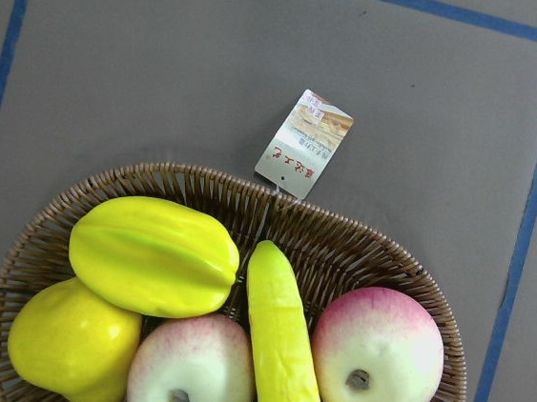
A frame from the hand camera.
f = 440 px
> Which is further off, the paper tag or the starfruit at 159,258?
The paper tag
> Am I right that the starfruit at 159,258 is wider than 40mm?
Yes
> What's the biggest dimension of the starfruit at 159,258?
101mm
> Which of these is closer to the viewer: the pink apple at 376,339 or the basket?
The pink apple
